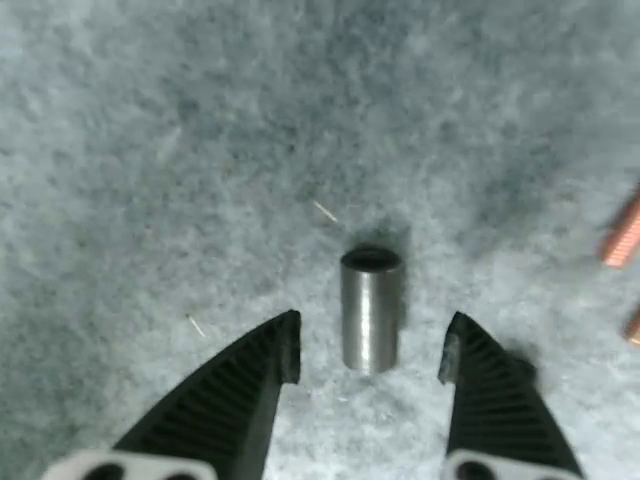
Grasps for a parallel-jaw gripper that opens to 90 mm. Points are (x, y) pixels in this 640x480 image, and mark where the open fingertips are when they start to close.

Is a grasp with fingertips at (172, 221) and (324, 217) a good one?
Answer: No

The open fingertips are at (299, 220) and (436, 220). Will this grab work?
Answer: No

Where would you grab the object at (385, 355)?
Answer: [[301, 311], [430, 304]]

